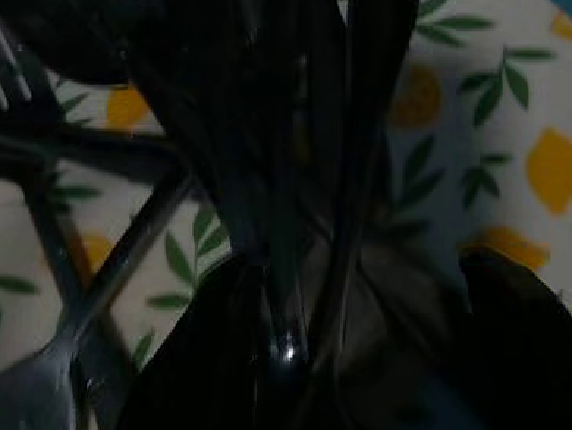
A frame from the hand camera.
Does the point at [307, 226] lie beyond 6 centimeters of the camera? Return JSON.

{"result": true}

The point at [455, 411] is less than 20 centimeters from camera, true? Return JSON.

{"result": true}

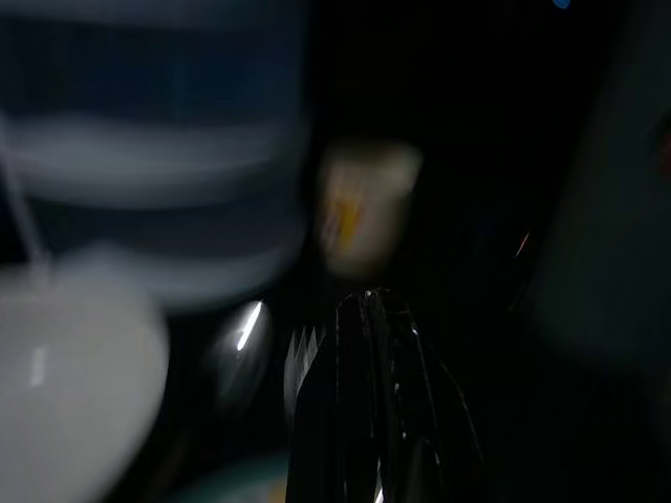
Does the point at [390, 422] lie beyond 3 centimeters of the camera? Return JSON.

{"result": true}

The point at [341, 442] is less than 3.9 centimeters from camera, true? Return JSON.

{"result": false}

